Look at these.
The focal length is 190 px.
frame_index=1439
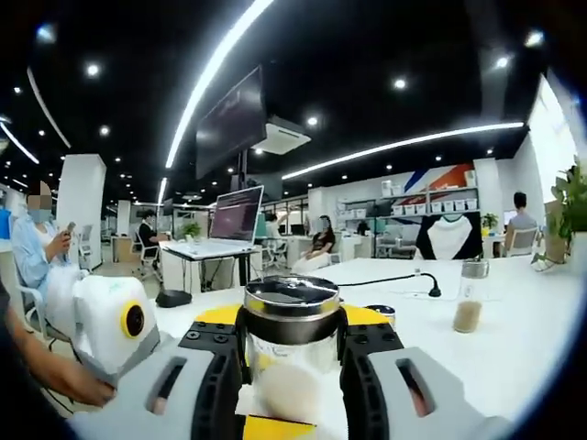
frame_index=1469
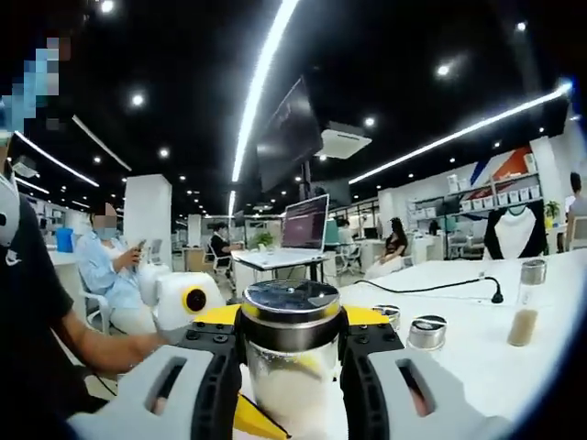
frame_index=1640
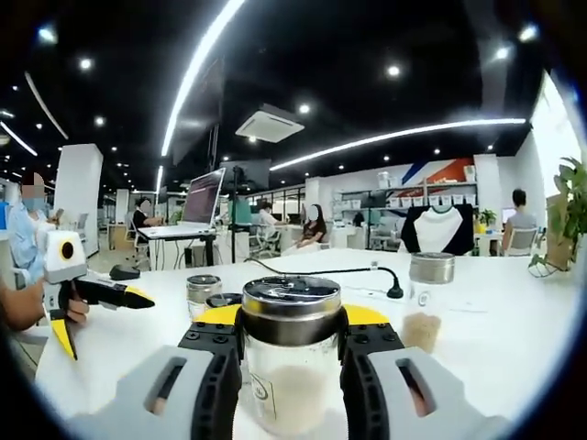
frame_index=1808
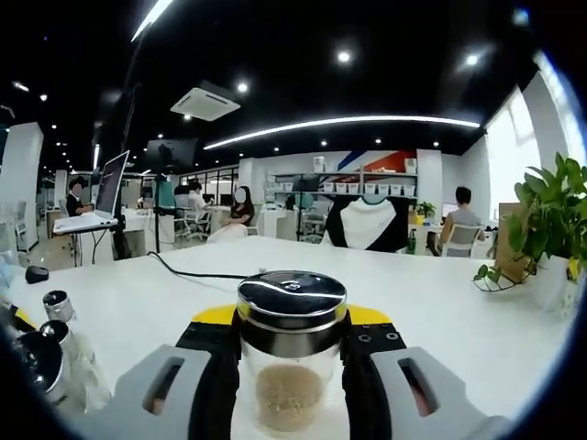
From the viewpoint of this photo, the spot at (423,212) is two hundred twenty-four centimetres away.
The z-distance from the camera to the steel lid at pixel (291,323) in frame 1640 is eight centimetres.
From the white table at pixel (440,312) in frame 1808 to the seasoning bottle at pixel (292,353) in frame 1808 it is thirty-six centimetres.
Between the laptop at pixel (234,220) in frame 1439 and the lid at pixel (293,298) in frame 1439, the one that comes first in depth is the lid.
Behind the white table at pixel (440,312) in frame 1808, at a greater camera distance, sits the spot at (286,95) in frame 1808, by two hundred sixty-five centimetres.
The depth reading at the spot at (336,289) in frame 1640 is nine centimetres.
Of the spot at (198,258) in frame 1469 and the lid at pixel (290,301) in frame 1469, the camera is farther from the spot at (198,258) in frame 1469.
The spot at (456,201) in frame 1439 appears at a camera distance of three hundred twenty centimetres.
